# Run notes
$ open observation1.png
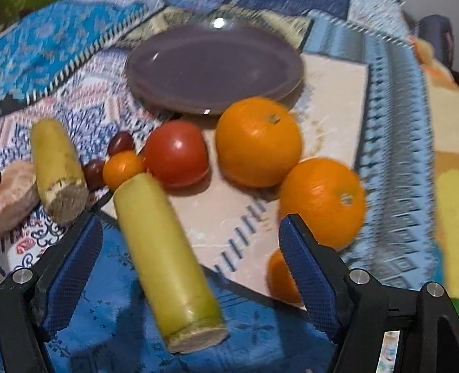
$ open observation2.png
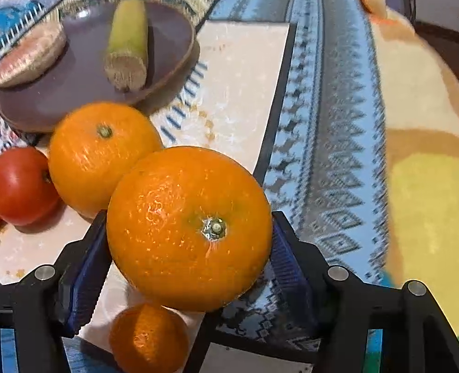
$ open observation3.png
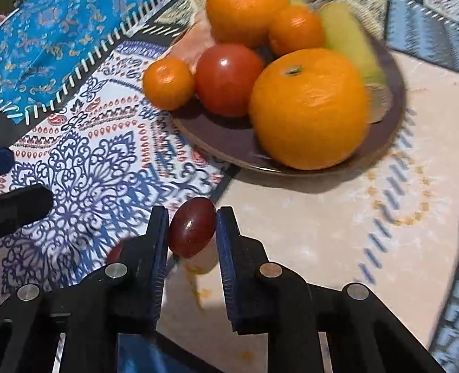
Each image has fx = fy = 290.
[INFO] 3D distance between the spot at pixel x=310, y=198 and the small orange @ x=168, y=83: 10.8 cm
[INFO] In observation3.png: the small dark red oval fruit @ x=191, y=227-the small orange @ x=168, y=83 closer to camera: the small dark red oval fruit
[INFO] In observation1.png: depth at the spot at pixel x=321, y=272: 8.3 cm
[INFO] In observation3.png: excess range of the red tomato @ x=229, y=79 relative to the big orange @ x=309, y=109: 3.7 cm
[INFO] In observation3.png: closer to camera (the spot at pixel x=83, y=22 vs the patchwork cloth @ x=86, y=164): the patchwork cloth @ x=86, y=164
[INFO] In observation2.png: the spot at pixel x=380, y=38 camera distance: 23.3 cm
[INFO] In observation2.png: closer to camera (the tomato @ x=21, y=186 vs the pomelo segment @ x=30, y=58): the tomato
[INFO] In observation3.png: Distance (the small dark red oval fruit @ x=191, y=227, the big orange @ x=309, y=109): 7.2 cm
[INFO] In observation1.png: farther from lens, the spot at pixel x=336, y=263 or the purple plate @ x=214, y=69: the purple plate @ x=214, y=69
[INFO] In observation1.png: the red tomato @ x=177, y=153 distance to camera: 18.7 cm
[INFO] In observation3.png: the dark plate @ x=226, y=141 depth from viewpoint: 17.4 cm
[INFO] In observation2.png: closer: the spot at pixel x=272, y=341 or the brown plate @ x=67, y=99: the spot at pixel x=272, y=341
